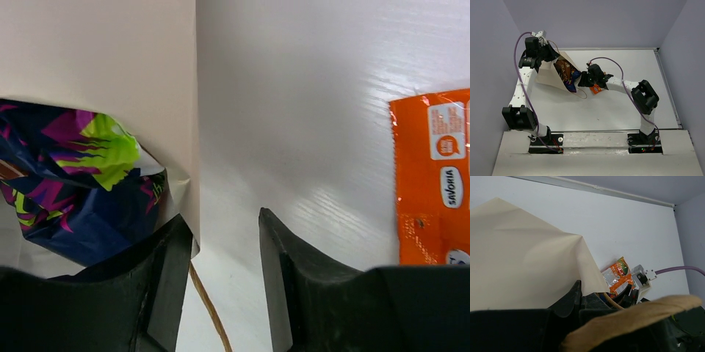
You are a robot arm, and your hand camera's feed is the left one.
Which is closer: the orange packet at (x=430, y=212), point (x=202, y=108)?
the orange packet at (x=430, y=212)

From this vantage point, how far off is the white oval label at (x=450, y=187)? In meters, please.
0.146 meters

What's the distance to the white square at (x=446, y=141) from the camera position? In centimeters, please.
14.5 centimeters

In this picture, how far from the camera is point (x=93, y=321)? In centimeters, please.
5.1 centimeters

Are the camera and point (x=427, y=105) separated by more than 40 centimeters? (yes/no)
no

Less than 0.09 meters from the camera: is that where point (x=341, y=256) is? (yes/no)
no

